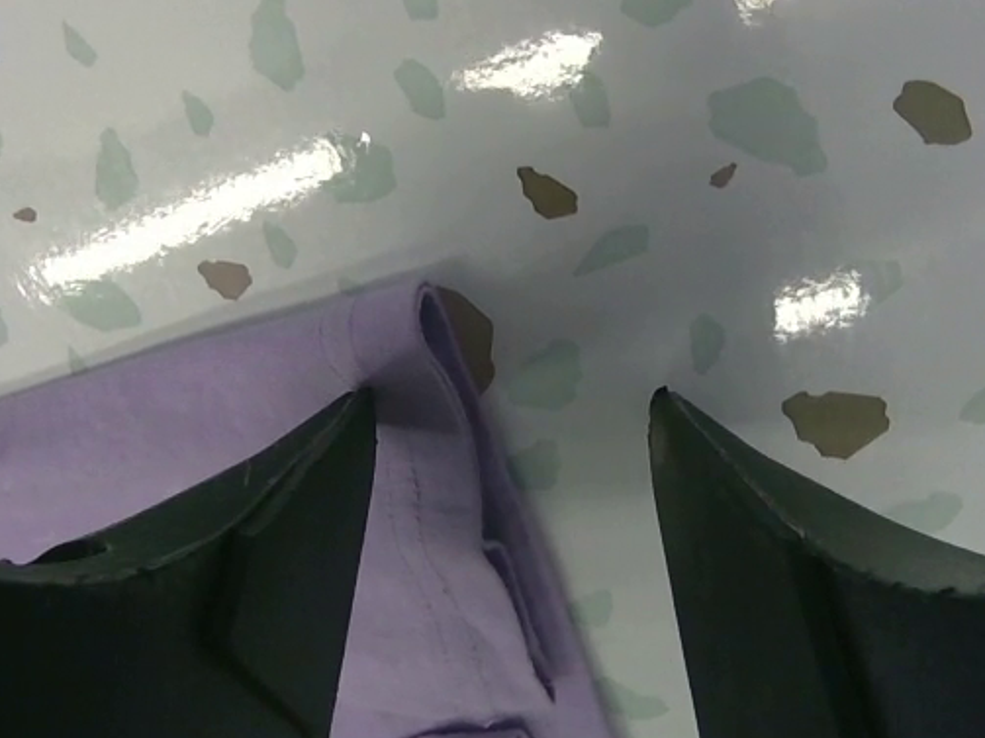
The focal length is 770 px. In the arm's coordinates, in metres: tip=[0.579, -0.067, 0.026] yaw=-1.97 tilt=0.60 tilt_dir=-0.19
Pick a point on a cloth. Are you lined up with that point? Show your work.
Cloth: pixel (465, 678)
Spot straight below the gripper: (515, 395)
Gap right in the image ≈ -0.012 m
Gap up in the image ≈ -0.072 m
Image right, in the arm's axes = (cos(yaw), sin(yaw)) = (cos(-1.97), sin(-1.97)) = (-0.389, -0.921)
Image up, in the arm's axes = (-sin(yaw), cos(yaw)) = (0.921, -0.389)
Move = gap right · image right + gap up · image up = -0.012 · (-0.389, -0.921) + (-0.072) · (0.921, -0.389) = (-0.062, 0.039) m
Goal = tip + move = (0.579, -0.067) + (-0.062, 0.039) = (0.517, -0.028) m
Length of the move = √((-0.062)² + 0.039²) = 0.073 m
Lined up (within 0.02 m)? 0.073 ≥ 0.02, so no
